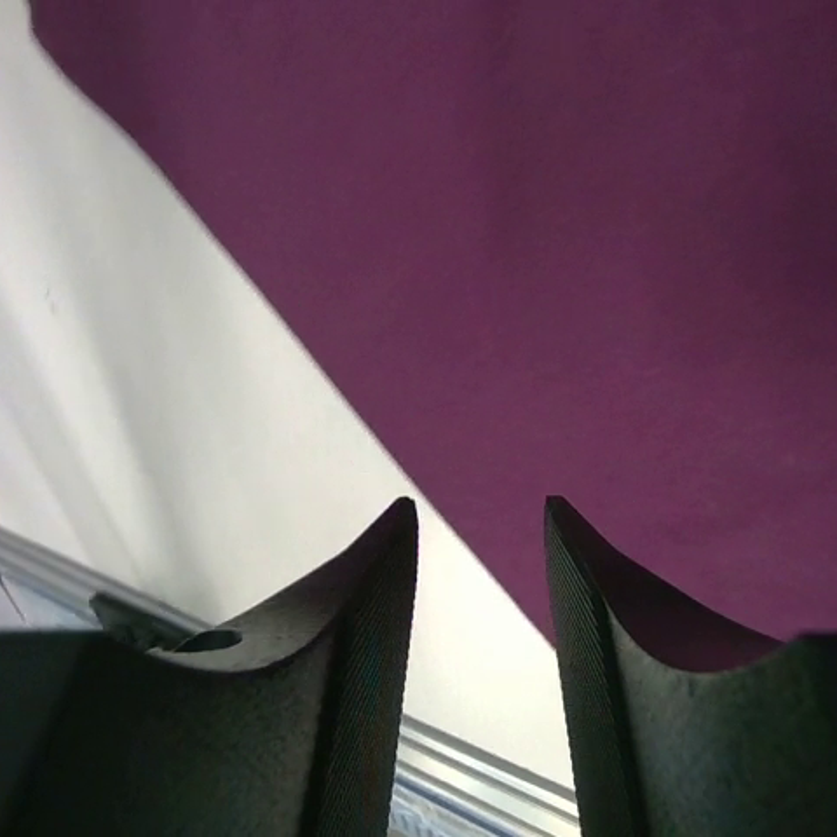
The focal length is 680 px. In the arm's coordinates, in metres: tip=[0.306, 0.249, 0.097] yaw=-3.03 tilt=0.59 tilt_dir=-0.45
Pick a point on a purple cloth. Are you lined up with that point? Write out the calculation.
Purple cloth: at (693, 269)
Spot straight below the gripper: (613, 358)
Gap right in the image ≈ 0.020 m
Gap up in the image ≈ 0.033 m
Image right, in the arm's axes = (cos(yaw), sin(yaw)) = (cos(-3.03), sin(-3.03)) = (-0.994, -0.111)
Image up, in the arm's axes = (-sin(yaw), cos(yaw)) = (0.111, -0.994)
Move = gap right * image right + gap up * image up = 0.020 * (-0.994, -0.111) + 0.033 * (0.111, -0.994) = (-0.016, -0.035) m
Target = tip + move = (0.306, 0.249) + (-0.016, -0.035) = (0.290, 0.214) m
Distance to move = sqrt((-0.016)^2 + (-0.035)^2) = 0.038 m
Lined up (within 0.02 m)? 0.038 >= 0.02, so no
